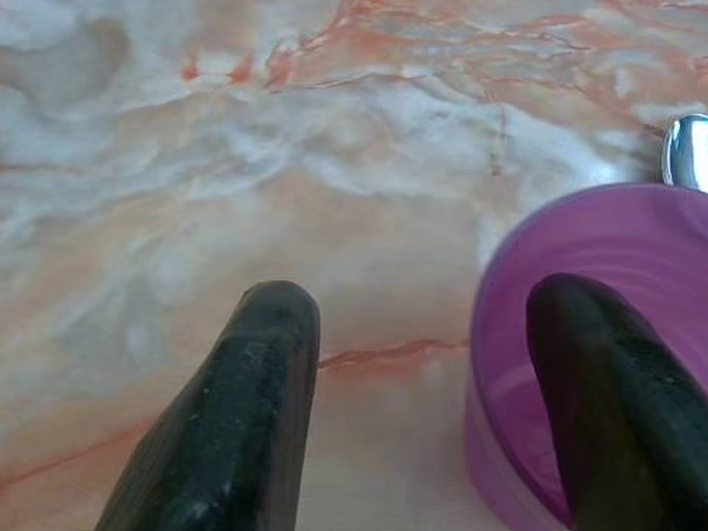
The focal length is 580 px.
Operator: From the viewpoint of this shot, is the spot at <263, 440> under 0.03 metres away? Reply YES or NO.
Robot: NO
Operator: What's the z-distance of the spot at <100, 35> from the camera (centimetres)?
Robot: Approx. 29.1 centimetres
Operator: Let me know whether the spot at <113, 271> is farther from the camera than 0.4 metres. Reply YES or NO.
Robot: NO
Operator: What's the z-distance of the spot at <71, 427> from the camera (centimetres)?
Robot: Approx. 17.5 centimetres
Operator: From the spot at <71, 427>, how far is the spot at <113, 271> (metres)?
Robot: Approx. 0.057 metres
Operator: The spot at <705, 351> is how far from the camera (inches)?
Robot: Approx. 4.9 inches
